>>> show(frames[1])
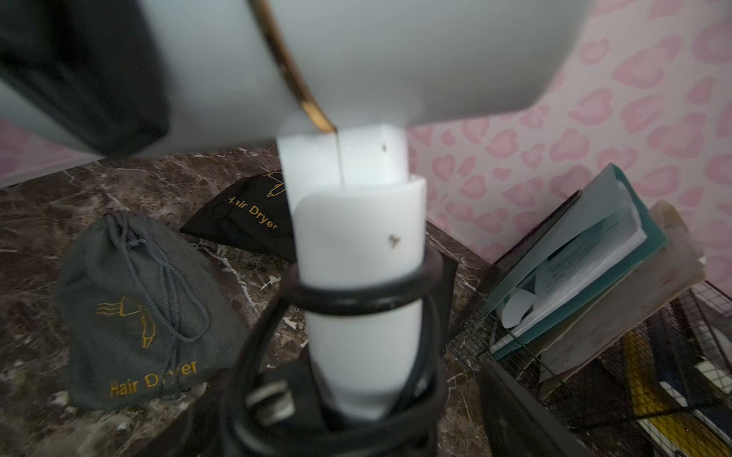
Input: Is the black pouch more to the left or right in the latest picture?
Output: Left
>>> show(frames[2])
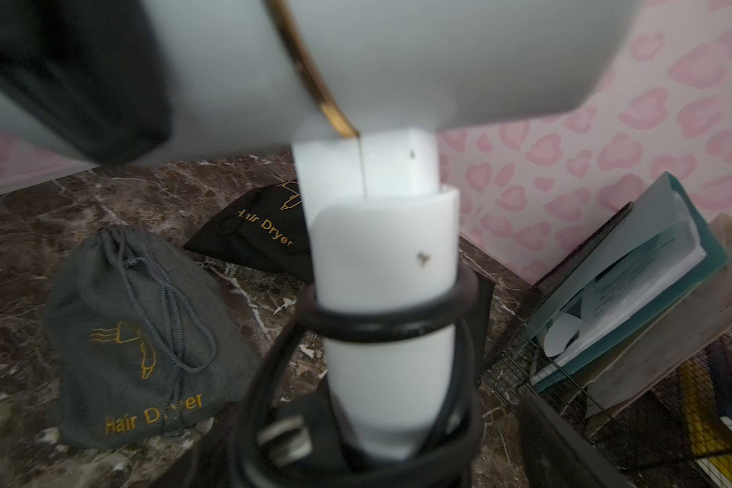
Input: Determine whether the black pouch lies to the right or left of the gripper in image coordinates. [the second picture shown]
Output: Left
